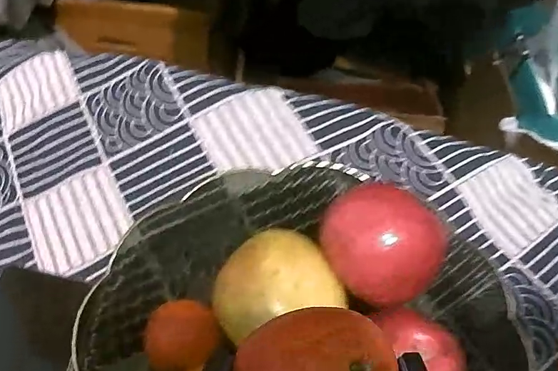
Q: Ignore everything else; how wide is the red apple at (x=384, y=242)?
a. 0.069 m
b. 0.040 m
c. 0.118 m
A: a
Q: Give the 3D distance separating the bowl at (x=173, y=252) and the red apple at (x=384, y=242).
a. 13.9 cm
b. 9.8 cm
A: a
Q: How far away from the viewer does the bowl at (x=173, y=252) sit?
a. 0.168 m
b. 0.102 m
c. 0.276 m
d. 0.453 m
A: c
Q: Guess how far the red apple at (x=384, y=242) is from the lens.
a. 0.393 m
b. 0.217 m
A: b
